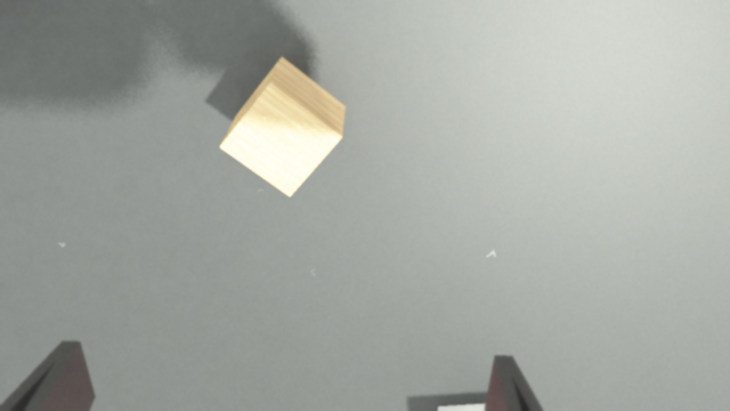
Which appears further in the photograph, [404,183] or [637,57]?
[404,183]

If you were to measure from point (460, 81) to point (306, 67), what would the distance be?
50 mm

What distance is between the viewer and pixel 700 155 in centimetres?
22.2

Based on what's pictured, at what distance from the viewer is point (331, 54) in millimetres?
207

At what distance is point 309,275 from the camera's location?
0.248m

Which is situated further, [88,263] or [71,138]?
[88,263]

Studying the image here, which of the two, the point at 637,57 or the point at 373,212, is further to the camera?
the point at 373,212

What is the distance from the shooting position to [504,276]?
0.812ft

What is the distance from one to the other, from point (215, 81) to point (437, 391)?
15.7 cm

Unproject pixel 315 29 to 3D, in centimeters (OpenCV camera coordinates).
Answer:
(-1.6, -5.5, 20.3)

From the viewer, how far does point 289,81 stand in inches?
7.70

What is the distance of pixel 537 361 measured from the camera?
0.268 m

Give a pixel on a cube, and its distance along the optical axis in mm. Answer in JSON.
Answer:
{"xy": [285, 127], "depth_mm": 191}

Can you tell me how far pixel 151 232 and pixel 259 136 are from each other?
7.4 centimetres

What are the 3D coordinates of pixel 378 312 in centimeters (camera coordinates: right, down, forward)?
(0.5, 4.2, 25.6)

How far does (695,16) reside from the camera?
0.200 metres

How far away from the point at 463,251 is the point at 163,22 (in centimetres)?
13.1

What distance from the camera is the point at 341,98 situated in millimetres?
214
